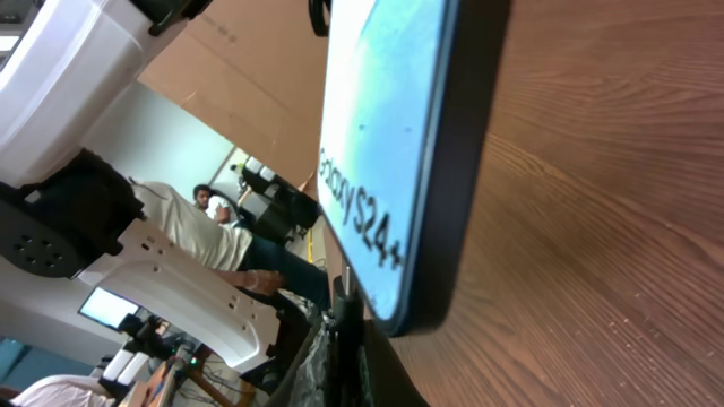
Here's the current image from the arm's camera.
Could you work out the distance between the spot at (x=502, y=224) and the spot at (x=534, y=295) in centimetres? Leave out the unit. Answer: 11.2
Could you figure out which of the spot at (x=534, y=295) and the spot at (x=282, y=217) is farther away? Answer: spot at (x=282, y=217)
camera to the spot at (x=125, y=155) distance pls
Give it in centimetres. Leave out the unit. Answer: 347.1
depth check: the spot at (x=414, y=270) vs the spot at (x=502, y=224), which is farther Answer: spot at (x=502, y=224)
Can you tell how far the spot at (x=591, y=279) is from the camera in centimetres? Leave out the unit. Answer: 33.2
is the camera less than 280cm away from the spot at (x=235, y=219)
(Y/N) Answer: N
